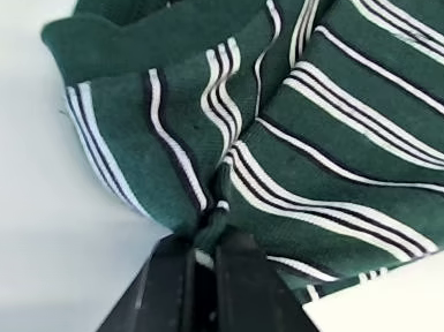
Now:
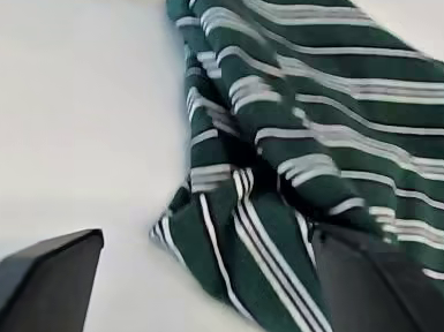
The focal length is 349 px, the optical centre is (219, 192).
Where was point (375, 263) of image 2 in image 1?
on the gripper
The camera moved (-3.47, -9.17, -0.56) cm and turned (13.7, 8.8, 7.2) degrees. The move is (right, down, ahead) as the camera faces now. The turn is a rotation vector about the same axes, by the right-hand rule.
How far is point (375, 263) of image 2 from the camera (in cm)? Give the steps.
Same point in image 1: it moves with the camera, so can't triangulate
Depth ≈ 6.9 cm
